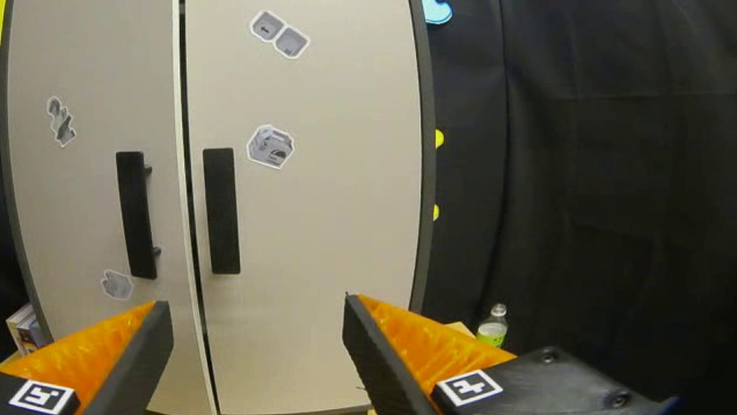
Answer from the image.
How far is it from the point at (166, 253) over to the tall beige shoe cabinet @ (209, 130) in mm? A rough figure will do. The distance is about 151 mm.
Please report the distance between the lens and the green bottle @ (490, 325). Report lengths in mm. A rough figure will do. 749 mm, roughly.
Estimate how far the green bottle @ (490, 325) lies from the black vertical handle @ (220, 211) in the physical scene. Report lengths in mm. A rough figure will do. Just about 651 mm.
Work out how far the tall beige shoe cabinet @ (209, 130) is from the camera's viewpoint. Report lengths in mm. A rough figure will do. The depth is 335 mm.
